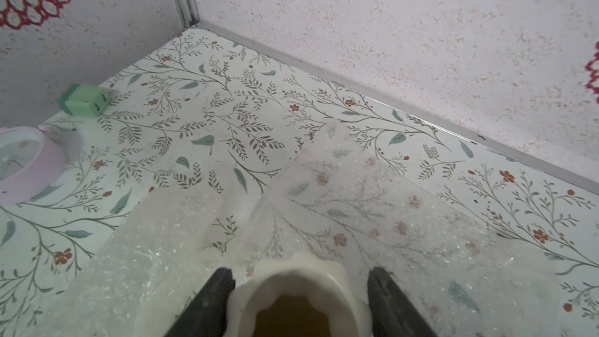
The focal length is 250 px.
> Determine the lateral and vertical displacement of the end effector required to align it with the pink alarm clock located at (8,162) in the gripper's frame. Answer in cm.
It's 34.5 centimeters to the left and 6.4 centimeters down in the gripper's frame.
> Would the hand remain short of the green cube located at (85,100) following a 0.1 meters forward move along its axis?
Yes
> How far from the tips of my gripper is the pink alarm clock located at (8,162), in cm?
About 39.7 centimeters straight-line.
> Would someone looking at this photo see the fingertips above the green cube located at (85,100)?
No.
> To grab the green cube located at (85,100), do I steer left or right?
I'm going with left.
